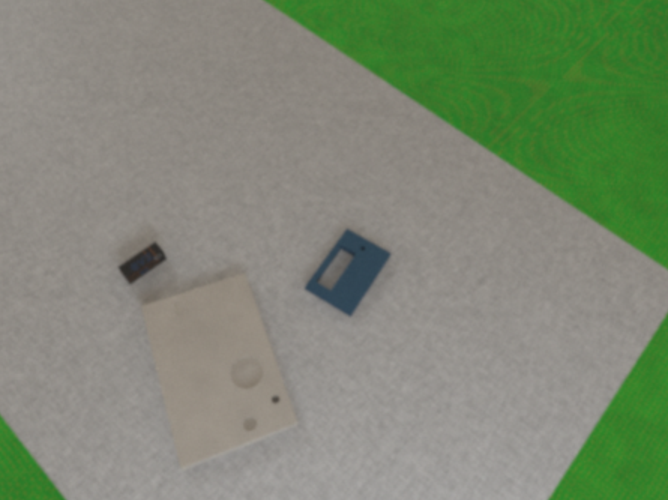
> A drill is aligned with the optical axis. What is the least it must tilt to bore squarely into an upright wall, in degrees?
roughly 61°
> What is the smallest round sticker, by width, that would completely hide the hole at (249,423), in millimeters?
roughly 15 mm
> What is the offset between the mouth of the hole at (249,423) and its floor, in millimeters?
roughly 4 mm
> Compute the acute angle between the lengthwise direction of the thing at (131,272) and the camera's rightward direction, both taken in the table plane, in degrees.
roughly 43°
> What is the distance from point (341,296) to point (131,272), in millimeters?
roughly 265 mm
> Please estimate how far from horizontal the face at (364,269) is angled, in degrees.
roughly 0°
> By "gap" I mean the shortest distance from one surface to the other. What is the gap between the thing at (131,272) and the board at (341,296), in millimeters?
roughly 186 mm
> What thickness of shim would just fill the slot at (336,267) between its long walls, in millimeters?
roughly 22 mm
